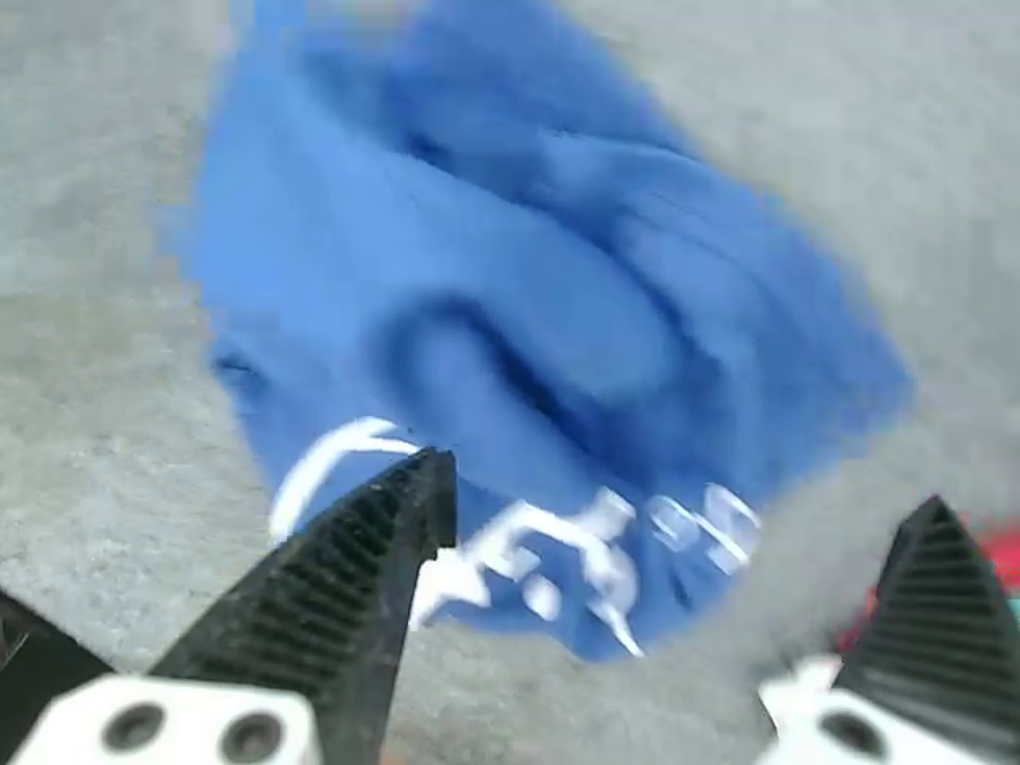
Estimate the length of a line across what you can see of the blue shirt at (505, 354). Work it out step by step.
True span ≈ 21.2 cm
Endpoints: (215, 93), (742, 568)
Span in the image = √((742 - 215)² + (568 - 93)²) = 709 px
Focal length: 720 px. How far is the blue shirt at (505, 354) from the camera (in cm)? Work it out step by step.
Distance = focal length · true span / span in the image = 720 · 21.2 / 709 = 21.5 cm
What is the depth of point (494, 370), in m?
0.212
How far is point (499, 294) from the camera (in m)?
0.202
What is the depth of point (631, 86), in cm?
18.3
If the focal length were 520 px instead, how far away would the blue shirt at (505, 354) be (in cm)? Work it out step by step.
Distance = focal length · true span / span in the image = 520 · 21.2 / 709 = 15.5 cm
